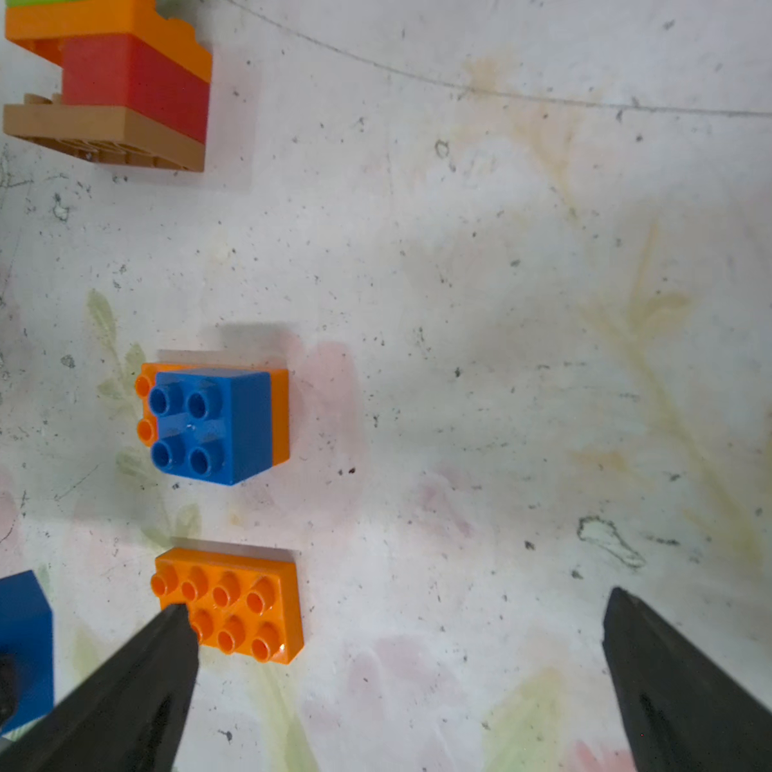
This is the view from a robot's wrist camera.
Is the blue square lego brick near column 208, row 403 on the left or right of the gripper as seen in the photo? Answer: Left for the blue square lego brick near column 208, row 403.
Teleop check — nudging the hand 20 millimetres forward, would it still be short of the blue square lego brick near column 208, row 403? Answer: yes
In this picture, how far from the camera is the orange oblong brick near column 251, row 628? Roughly is fine. Answer: Maybe 161 millimetres.
Sideways distance, fingertips to the orange oblong brick near column 251, row 628? Roughly is fine. Answer: 55 millimetres left, approximately.
